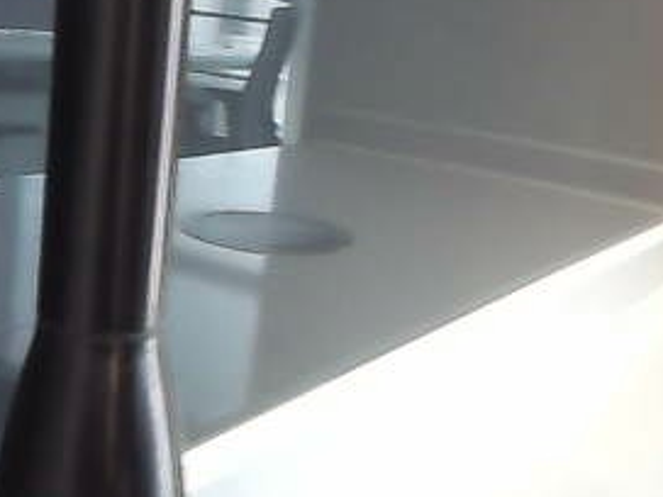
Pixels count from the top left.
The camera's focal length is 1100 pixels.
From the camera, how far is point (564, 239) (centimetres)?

Approx. 73.7 cm

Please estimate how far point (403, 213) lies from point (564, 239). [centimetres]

Approx. 24.3 cm

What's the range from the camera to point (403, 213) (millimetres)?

Approx. 526 mm

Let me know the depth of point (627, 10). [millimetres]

Approx. 759 mm

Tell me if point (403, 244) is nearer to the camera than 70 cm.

Yep

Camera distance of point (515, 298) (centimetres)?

Approx. 66.7 cm

